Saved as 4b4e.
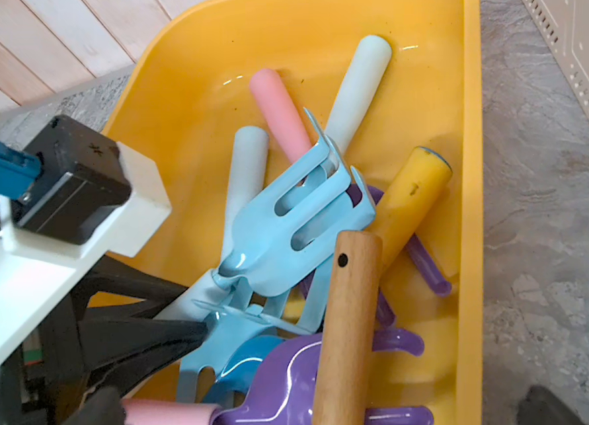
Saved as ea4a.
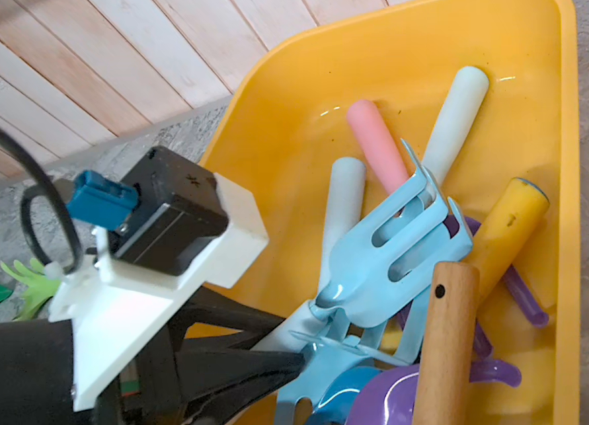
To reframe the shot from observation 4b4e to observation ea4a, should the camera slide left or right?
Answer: left
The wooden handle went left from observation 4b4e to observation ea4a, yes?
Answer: no
